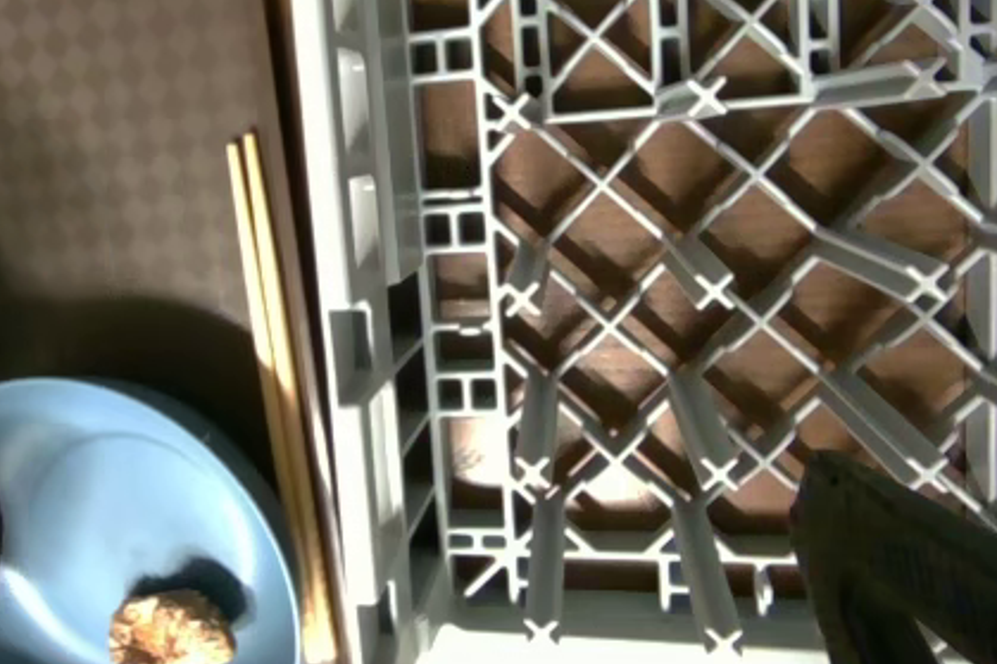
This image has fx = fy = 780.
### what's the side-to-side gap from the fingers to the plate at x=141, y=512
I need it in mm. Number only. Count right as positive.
-126

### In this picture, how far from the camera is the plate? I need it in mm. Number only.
367

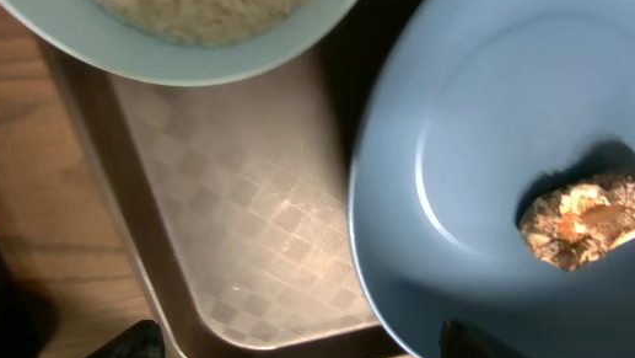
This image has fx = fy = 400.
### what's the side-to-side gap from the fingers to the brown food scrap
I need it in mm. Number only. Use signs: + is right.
131

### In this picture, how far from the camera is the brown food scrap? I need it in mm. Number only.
181

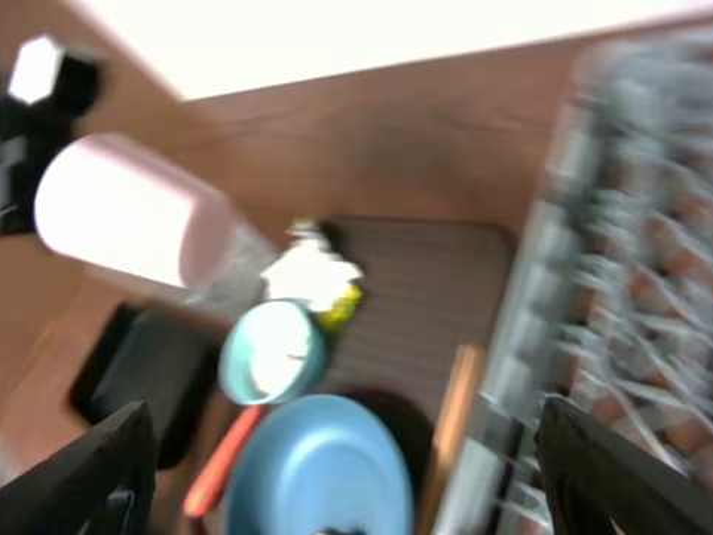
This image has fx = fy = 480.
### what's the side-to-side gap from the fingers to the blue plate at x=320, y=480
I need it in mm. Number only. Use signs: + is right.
-33

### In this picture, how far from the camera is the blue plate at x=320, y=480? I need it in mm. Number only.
484

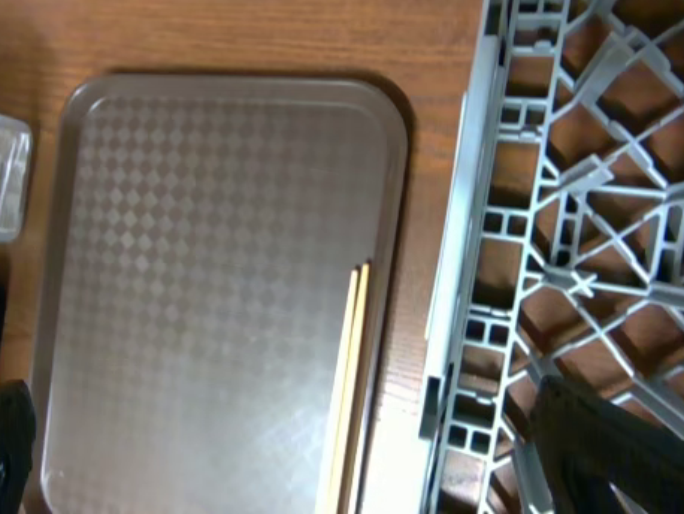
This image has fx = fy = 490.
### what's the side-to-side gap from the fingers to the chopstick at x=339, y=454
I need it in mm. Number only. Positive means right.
36

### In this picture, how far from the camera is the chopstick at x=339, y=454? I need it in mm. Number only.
336

